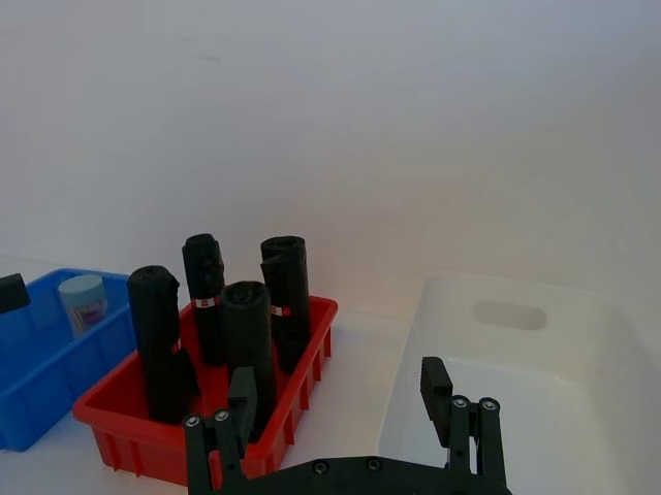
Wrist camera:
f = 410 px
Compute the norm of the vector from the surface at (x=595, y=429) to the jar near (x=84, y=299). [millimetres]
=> 583mm.
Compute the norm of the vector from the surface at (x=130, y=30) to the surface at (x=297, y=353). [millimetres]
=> 486mm.
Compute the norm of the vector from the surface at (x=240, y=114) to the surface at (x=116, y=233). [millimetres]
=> 326mm.
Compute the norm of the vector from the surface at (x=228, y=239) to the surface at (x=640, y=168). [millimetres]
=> 537mm.
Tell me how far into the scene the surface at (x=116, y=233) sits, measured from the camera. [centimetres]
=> 69.6cm.
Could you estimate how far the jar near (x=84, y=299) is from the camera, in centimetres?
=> 50.4cm.
